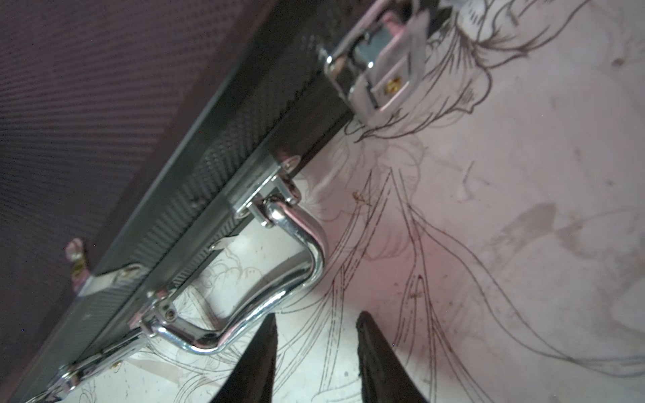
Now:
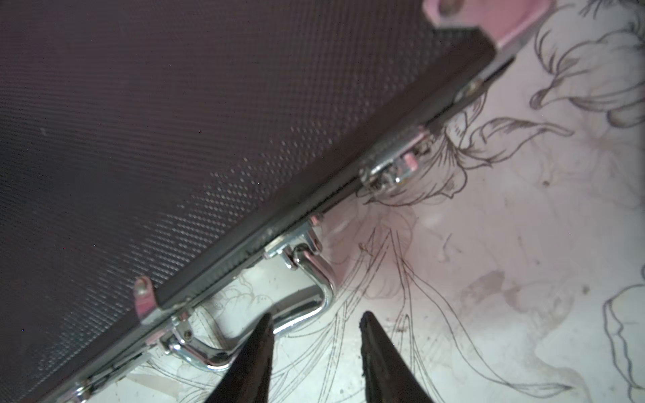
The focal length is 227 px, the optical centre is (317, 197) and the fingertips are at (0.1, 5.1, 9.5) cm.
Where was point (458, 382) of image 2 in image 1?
[495, 359]
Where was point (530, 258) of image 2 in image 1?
[596, 178]
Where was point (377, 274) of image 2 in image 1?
[378, 228]
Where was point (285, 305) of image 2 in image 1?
[274, 275]
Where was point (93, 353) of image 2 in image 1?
[45, 333]
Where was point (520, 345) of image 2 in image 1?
[587, 304]
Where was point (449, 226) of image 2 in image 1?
[470, 151]
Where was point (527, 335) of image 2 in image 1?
[598, 290]
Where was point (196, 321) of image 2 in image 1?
[188, 303]
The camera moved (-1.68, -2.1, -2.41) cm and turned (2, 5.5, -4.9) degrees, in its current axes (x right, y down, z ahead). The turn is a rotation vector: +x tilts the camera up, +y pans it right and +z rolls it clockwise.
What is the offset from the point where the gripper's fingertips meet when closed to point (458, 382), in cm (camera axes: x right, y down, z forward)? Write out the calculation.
In image 1: (495, 359)
Lens distortion: small
Corrected for the turn = (495, 359) rotated by (-2, -5.5, 4.9) degrees = (452, 374)
Disparity in y = 374 - 382 = -8 px, too small to triangulate
Depth by eye ≈ 10.7 cm
Right of the camera ≈ 6.7 cm
Down from the camera ≈ 8.2 cm
From the fingertips = (right, down, depth) - fingertips = (6.7, 8.2, 10.7) - (0.1, 5.1, 9.5) = (6.6, 3.1, 1.2) cm
Would the fingertips close on that exact spot? no
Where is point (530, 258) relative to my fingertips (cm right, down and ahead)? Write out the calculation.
In image 1: (596, 178)
Lens distortion: small, but non-square pixels can throw off triangulation
Depth by eye ≈ 10.0 cm
Right of the camera ≈ 9.4 cm
Down from the camera ≈ 2.5 cm
From the fingertips = (right, down, depth) - fingertips = (9.4, 2.5, 10.0) - (0.1, 5.1, 9.5) = (9.3, -2.6, 0.5) cm
Would the fingertips close on that exact spot? no
